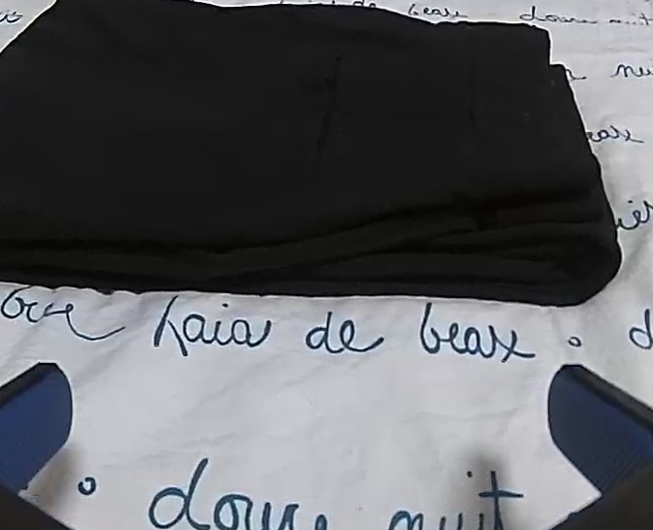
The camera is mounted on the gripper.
How far does the camera sit from the spot at (483, 353) in meters? Roughly is fine. Answer: Depth: 0.22 m.
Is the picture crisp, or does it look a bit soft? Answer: It looks a bit soft and grainy, with little detail in the darkest areas.
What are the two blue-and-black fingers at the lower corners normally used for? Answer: Gripping and picking things up
How far from the camera would you say the black pants at (256, 151) is in meters? Roughly is fine. Answer: 0.27 m.
What's nearer the camera in this picture, the spot at (51, 225) or the spot at (315, 440)? Answer: Should be the spot at (315, 440).
need distance the spot at (211, 308) to the black pants at (256, 151)
[meters] Roughly is fine. Answer: ~0.07 m
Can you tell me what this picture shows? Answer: A folded black cloth item lies on white fabric printed with cursive words, with two blue and black gripper fingers reaching in from the lower corners.
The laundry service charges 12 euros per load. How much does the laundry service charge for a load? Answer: It charges 12 euros per load.
